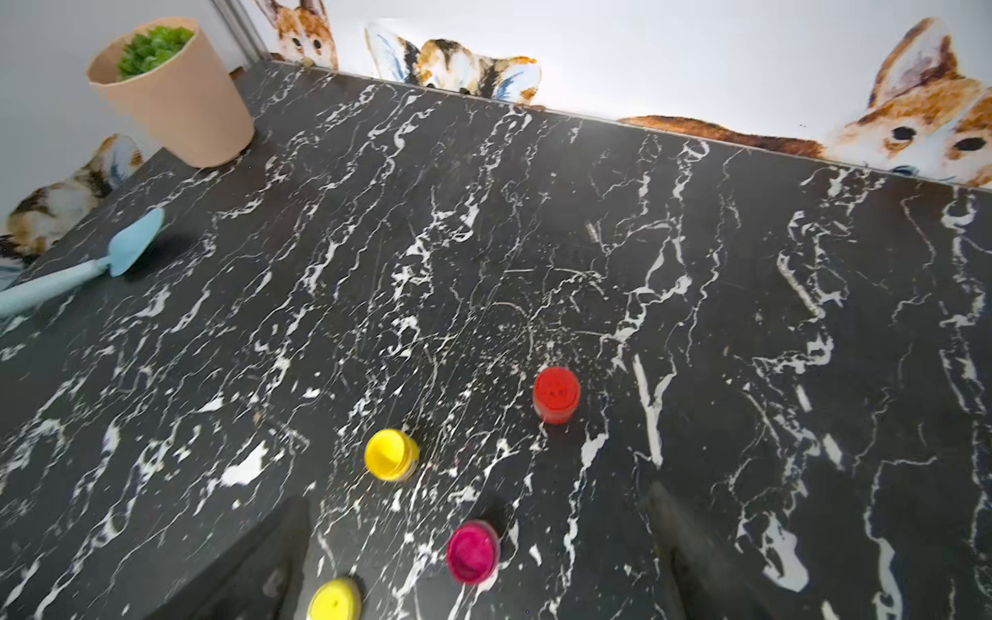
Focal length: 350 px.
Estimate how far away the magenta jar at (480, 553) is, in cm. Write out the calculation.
Physical span ≈ 3.3 cm
Opposite edges: (447, 547), (499, 557)
Span in pixels = √((499 - 447)² + (557 - 547)²) = 53 px
Depth = focal length · physical span / span in pixels = 350 · 3.3 / 53 = 21.8 cm
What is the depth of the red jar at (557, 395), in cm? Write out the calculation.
Physical span ≈ 3.3 cm
Opposite edges: (533, 391), (579, 399)
Span in pixels = √((579 - 533)² + (399 - 391)²) = 47 px
Depth = focal length · physical span / span in pixels = 350 · 3.3 / 47 = 24.6 cm
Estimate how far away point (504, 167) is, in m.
0.408
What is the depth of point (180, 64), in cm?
38.6
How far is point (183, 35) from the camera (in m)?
0.406
